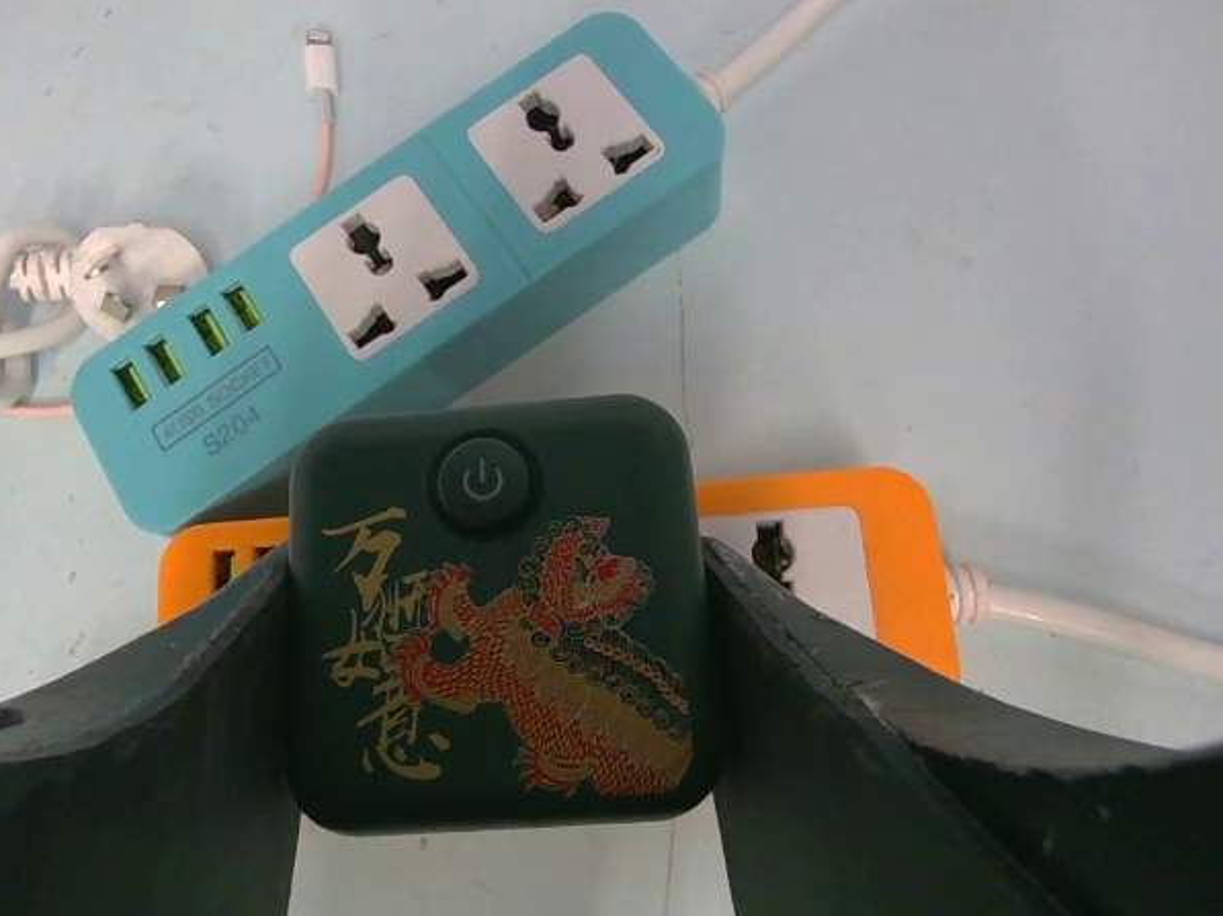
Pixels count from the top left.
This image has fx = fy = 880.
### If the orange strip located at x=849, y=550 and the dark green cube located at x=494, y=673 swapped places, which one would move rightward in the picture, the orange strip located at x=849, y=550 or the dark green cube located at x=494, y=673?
The dark green cube.

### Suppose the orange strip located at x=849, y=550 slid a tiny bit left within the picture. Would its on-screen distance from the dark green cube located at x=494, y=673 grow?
No.

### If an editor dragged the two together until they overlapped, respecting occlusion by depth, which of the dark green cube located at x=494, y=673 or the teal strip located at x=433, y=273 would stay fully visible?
The dark green cube.

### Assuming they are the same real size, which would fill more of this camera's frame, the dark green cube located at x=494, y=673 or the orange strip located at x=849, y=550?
The dark green cube.

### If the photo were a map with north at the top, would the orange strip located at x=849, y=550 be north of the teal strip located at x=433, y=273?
No.

